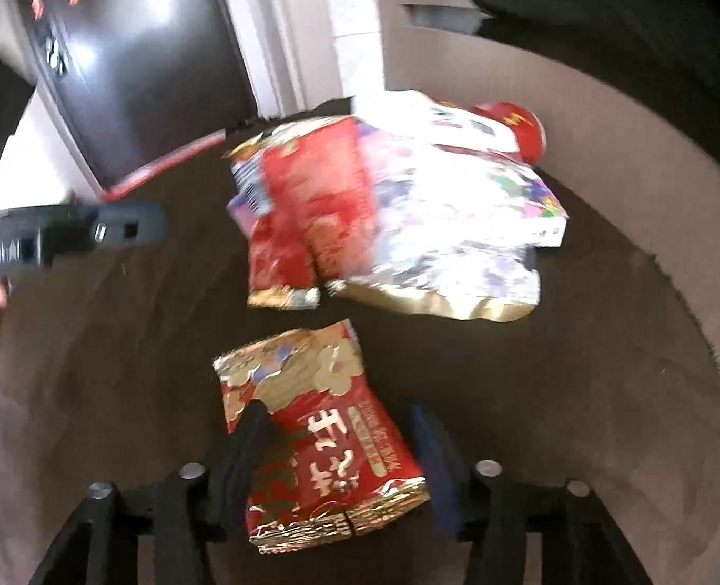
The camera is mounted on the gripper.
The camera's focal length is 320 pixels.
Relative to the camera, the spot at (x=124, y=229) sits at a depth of 0.116 m.
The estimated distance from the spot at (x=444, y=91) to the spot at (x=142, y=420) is 0.392 m.
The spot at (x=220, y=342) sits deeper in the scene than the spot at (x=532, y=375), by 0.023 m.
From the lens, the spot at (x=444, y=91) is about 0.305 m away.
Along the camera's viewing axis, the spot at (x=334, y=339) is 0.125 m out.
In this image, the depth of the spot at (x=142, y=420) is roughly 0.120 m.
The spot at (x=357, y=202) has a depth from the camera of 0.144 m.
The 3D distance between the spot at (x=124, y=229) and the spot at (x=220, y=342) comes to 0.072 m.
